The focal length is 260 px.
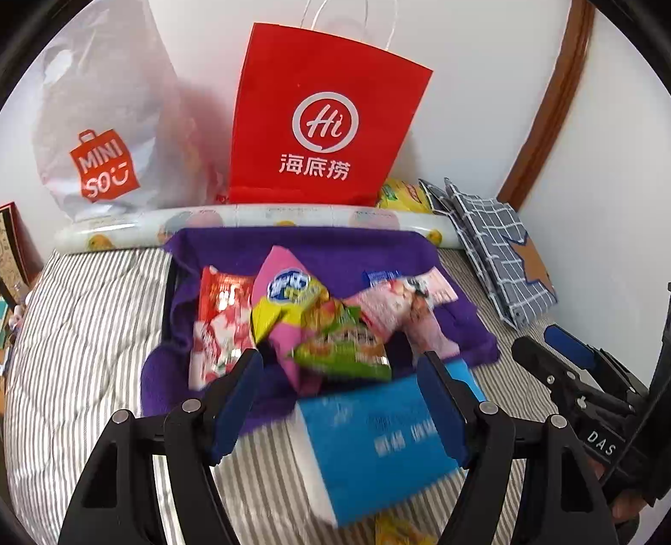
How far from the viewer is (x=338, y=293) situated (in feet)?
0.989

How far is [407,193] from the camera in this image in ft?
1.540

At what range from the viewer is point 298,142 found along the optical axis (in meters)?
0.306

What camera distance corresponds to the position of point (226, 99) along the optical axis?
1.043 feet

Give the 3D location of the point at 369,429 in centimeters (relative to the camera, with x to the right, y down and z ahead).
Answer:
(2.1, 9.9, 14.4)

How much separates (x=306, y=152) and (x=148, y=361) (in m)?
0.296

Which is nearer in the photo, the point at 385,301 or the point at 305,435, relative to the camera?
the point at 305,435

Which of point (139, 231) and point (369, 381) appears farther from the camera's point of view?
point (139, 231)

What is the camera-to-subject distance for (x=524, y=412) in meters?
0.238

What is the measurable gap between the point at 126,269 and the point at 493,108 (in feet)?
2.433

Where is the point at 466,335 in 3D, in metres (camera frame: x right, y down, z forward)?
(0.157, 0.074, 0.283)

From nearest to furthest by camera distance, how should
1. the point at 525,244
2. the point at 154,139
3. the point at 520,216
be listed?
the point at 154,139, the point at 525,244, the point at 520,216

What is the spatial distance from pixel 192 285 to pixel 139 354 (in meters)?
0.088

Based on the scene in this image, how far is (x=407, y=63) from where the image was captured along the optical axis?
24.2cm

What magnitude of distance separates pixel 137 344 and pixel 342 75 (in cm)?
36.4

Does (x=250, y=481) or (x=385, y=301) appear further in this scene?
(x=385, y=301)

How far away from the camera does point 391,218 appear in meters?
0.378

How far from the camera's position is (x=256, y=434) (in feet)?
0.564

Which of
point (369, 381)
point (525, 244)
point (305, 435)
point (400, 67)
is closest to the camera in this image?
point (305, 435)

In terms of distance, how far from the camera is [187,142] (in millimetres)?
261

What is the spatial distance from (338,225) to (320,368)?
217 millimetres

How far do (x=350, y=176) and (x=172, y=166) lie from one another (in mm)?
240

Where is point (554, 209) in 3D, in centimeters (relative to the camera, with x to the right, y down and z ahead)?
(56.8, -17.4, 49.6)
